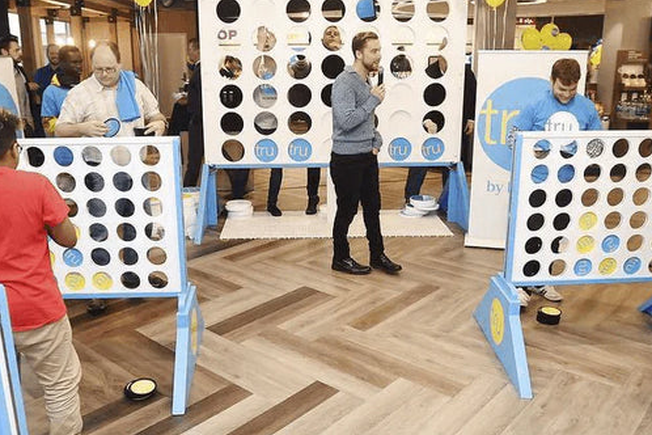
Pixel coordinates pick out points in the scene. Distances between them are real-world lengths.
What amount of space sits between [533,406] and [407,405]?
537mm

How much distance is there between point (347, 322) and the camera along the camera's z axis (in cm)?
373

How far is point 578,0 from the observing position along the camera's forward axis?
14.4 metres

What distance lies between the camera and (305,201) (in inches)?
262

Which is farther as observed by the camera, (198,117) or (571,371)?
(198,117)

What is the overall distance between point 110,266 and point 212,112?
2.81 meters

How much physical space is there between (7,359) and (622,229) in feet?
9.24

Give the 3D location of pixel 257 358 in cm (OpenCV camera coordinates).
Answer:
(-34, 70, 329)

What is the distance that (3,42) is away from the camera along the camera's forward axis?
652cm

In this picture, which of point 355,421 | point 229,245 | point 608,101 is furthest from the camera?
point 608,101

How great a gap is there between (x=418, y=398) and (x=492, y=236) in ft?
8.15

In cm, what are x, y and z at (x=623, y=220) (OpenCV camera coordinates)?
(142, 2, 316)

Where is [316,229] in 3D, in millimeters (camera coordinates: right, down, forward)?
(-79, 108, 5589)

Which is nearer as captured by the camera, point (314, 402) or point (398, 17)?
point (314, 402)

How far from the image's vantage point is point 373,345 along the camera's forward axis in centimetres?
343

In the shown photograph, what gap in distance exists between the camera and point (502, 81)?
15.7 ft

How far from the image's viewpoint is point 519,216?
3.08m

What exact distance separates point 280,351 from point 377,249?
56.8 inches

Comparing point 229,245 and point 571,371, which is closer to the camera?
point 571,371

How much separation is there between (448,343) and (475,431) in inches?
33.2

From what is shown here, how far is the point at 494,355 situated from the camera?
328 centimetres

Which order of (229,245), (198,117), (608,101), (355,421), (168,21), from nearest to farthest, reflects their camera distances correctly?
1. (355,421)
2. (229,245)
3. (198,117)
4. (608,101)
5. (168,21)

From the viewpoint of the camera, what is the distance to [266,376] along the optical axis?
10.2ft
